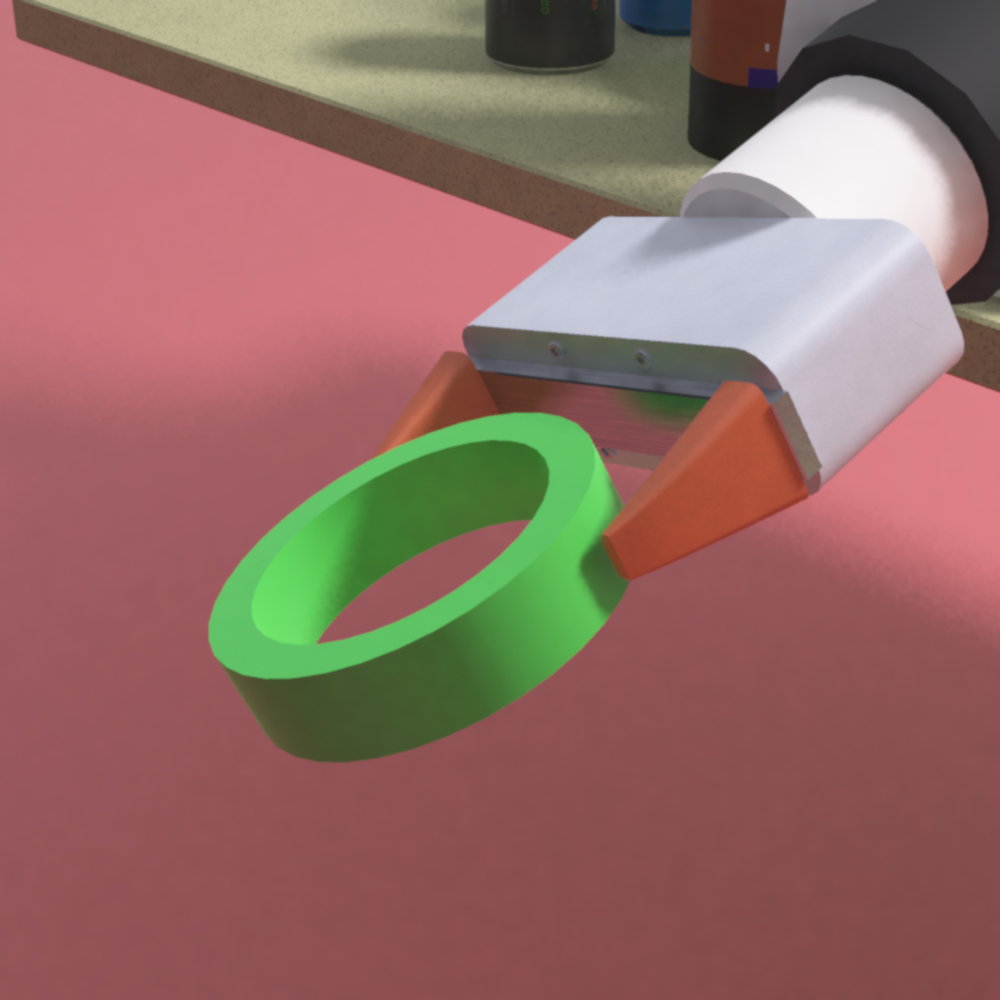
The point at column 298, row 509 is how far from the camera? 0.497 metres
Where along the depth axis is the point at column 845, row 450, counting from the camera? 0.451 metres
The point at column 404, row 412 and the point at column 785, row 392: which one is nearer to the camera? the point at column 785, row 392
what's the real distance the point at column 47, row 874 to the point at column 298, row 509 1.146 metres
Which one is closer up, the point at column 562, row 364 or the point at column 570, row 518? the point at column 570, row 518
Estimate depth: the point at column 47, row 874. 1.564 metres
